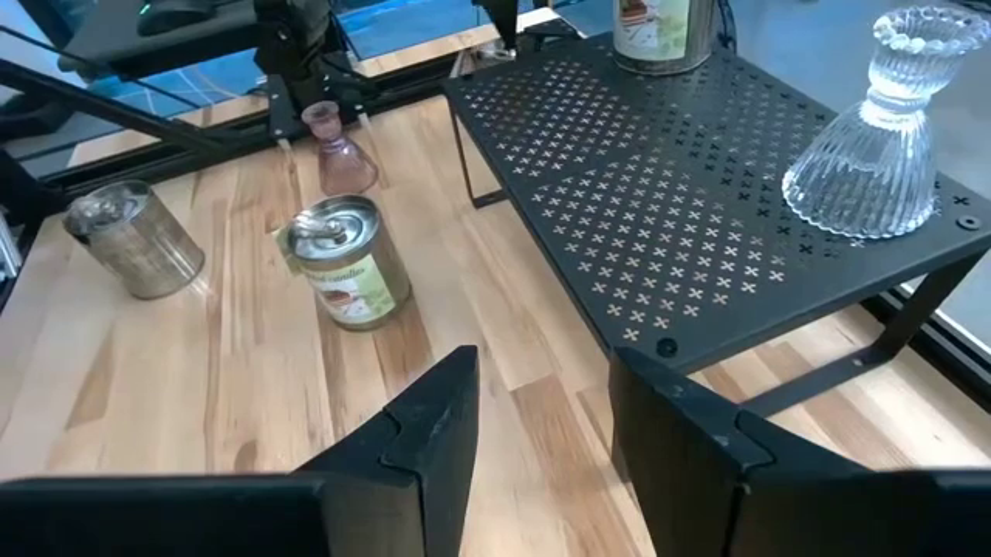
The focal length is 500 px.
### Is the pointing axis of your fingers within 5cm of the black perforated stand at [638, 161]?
Nope

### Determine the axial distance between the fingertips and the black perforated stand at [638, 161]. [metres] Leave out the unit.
0.225

